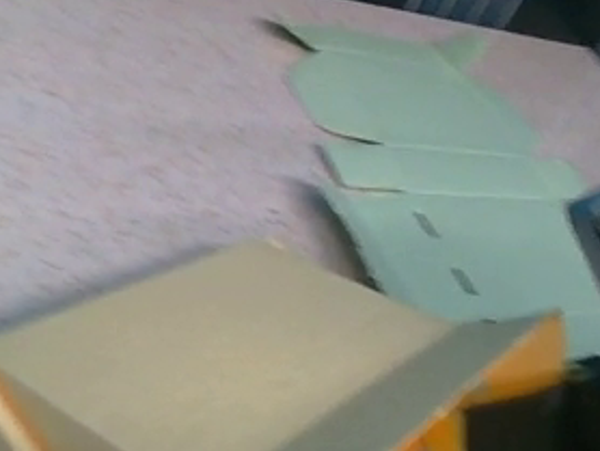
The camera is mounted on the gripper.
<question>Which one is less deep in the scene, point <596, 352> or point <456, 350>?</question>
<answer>point <456, 350></answer>
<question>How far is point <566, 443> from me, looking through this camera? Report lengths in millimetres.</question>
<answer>274</answer>
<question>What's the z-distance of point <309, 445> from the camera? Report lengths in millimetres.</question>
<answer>237</answer>
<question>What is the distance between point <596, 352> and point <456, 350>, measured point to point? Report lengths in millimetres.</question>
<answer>235</answer>
